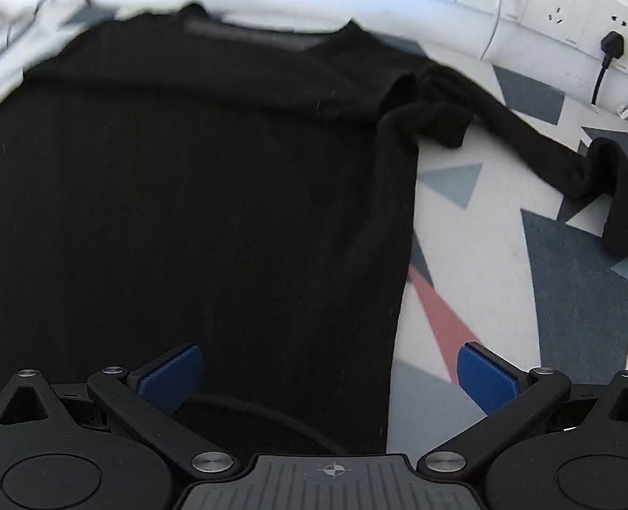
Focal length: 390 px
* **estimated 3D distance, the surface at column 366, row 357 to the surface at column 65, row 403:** 0.140 m
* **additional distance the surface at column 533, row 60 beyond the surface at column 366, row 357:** 0.227 m
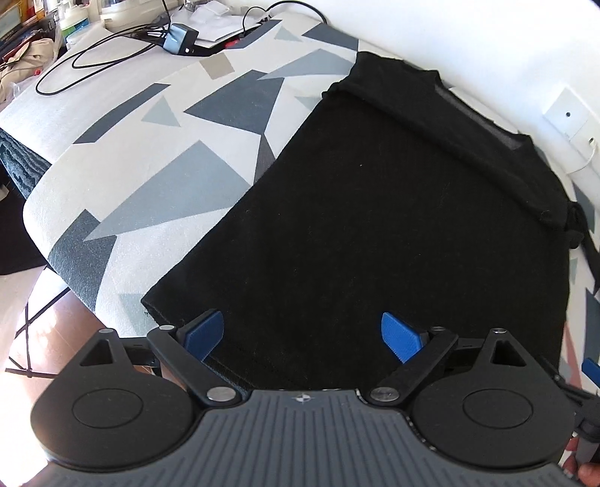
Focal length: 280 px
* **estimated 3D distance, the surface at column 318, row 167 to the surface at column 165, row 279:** 0.173 m
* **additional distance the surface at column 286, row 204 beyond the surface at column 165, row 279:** 0.043 m
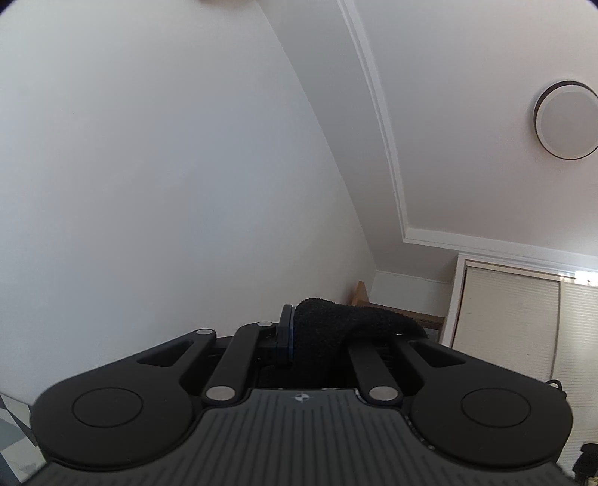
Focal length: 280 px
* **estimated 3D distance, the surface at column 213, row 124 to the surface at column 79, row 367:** 0.920 m
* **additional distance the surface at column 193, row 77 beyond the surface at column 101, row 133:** 0.216 m
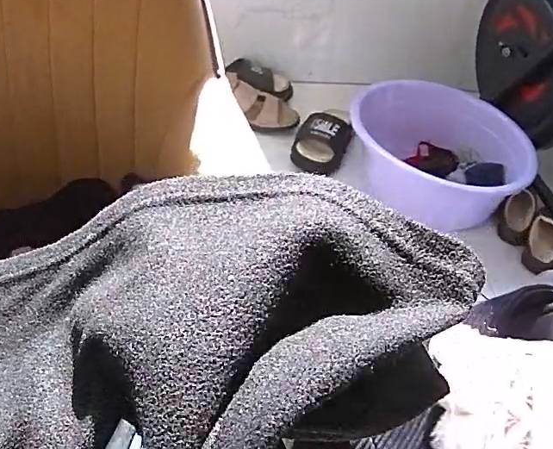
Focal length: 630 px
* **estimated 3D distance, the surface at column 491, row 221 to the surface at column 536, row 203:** 0.116 m
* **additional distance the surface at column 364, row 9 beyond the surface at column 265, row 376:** 1.621 m
